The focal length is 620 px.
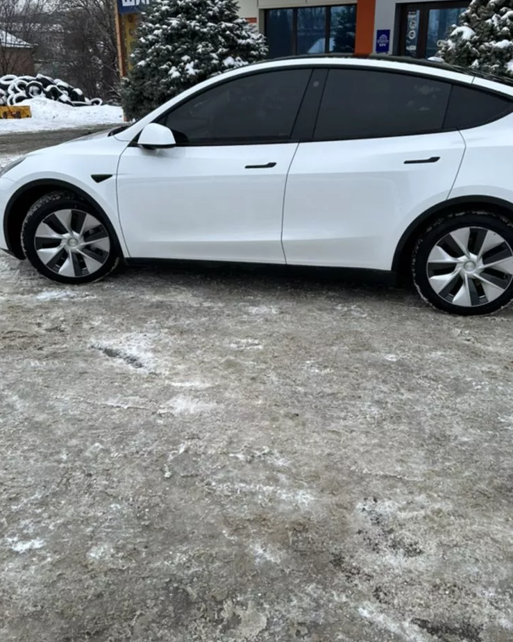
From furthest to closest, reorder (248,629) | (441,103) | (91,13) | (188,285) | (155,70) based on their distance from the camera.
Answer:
(91,13), (155,70), (188,285), (441,103), (248,629)

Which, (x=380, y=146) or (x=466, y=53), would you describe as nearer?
(x=380, y=146)

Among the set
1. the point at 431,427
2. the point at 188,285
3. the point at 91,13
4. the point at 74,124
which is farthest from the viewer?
the point at 91,13

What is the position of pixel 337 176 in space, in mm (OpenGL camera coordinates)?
(550, 971, -4226)

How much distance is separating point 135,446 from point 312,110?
2.69m

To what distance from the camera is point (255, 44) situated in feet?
36.5

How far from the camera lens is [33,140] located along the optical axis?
14475 millimetres

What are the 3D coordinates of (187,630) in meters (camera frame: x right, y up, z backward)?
(-0.23, -1.01, -2.01)

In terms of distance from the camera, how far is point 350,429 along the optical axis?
10.1 feet

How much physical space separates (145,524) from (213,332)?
188 centimetres

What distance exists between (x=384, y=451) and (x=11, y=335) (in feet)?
8.63

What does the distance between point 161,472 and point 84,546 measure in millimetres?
496

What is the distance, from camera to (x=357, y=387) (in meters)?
3.46

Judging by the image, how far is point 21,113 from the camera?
19996mm

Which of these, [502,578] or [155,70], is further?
[155,70]

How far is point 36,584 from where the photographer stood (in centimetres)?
220

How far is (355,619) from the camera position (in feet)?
6.66

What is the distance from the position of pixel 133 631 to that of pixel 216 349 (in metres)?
2.11

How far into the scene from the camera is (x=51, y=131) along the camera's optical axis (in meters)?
16.7

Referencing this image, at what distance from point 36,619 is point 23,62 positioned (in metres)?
37.9

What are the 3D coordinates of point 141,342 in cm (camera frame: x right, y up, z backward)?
(-74, -14, -405)

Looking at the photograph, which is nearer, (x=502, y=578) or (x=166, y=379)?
(x=502, y=578)

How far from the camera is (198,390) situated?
3.45 meters
